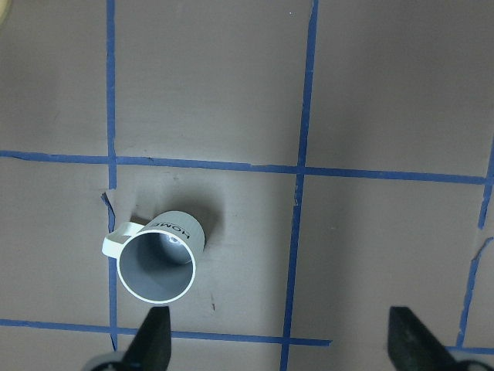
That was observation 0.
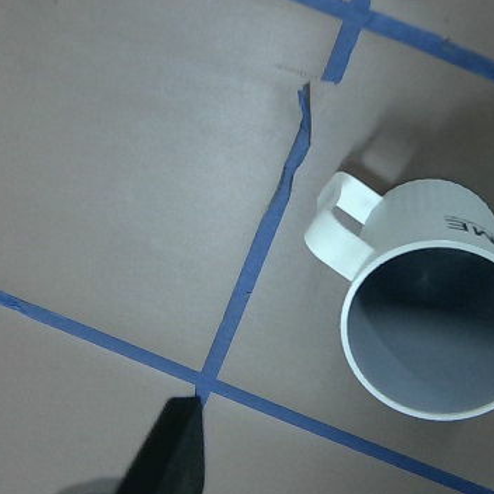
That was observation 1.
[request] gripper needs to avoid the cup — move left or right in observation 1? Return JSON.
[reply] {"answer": "left"}
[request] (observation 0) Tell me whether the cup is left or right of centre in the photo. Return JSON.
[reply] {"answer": "left"}
